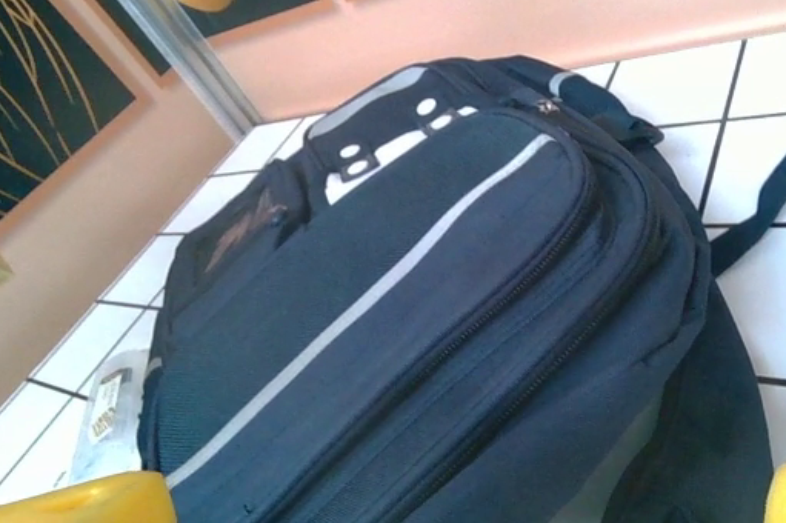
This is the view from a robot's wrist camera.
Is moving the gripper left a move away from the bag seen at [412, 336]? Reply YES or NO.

NO.

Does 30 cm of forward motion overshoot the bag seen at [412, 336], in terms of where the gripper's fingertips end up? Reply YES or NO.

YES.

